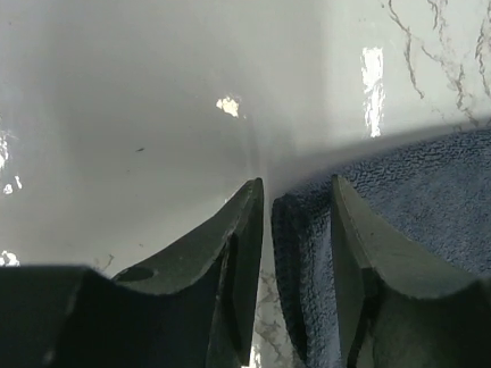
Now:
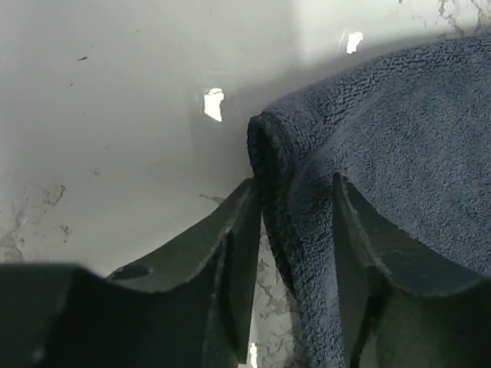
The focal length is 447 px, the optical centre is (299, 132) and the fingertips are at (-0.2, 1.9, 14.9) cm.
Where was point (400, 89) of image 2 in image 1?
[415, 178]
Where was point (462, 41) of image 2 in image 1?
[475, 134]
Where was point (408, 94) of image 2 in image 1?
[422, 182]
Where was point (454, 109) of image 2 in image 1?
[463, 193]
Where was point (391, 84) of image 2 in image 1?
[407, 174]
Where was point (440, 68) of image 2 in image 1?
[455, 161]
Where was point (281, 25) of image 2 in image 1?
[314, 113]
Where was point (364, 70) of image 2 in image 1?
[381, 161]
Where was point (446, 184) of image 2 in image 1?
[449, 259]
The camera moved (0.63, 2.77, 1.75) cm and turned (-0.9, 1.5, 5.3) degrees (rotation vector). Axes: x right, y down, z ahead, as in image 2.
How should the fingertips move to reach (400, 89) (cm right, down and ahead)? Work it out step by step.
In image 1: (415, 178)
Lens distortion: small
Corrected for the turn = (415, 178) rotated by (0.9, -1.5, -5.3) degrees = (406, 160)
Disparity in y = 160 - 89 = 71 px
Pixels from centre = 160 - 132 = 28 px
Depth = (focal length * move down - pixels from centre * move ahead) / disparity = (447 * 2.77 - 28 * 1.75) / 71 = (1238.19 - 49) / 71 = 1189.19 / 71 = 16.7 cm
Right of the camera = (x - centre x) * depth / focal length = (400 - 299) * 16.7 / 447 = 3.8 cm
Down from the camera = (y - centre y) * depth / focal length = (89 - 132) * 16.7 / 447 = -1.6 cm
From the fingertips = (right, down, depth) - fingertips = (3.8, -1.6, 16.7) - (-0.2, 1.9, 14.9) = (4.0, -3.5, 1.8) cm
Between the fingers? no
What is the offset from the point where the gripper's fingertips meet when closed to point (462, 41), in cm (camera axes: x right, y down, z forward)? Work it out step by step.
In image 1: (475, 134)
Lens distortion: small
Corrected for the turn = (475, 134) rotated by (0.9, -1.5, -5.3) degrees = (461, 111)
Disparity in y = 111 - 41 = 70 px
Pixels from centre = 111 - 132 = -21 px
Depth = (focal length * move down - pixels from centre * move ahead) / disparity = (447 * 2.77 - (-21) * 1.75) / 70 = (1238.19 - (-36.75)) / 70 = 1274.94 / 70 = 18.2 cm
Right of the camera = (x - centre x) * depth / focal length = (462 - 299) * 18.2 / 447 = 6.6 cm
Down from the camera = (y - centre y) * depth / focal length = (41 - 132) * 18.2 / 447 = -3.7 cm
From the fingertips = (right, down, depth) - fingertips = (6.6, -3.7, 18.2) - (-0.2, 1.9, 14.9) = (6.8, -5.6, 3.3) cm
Between the fingers? no
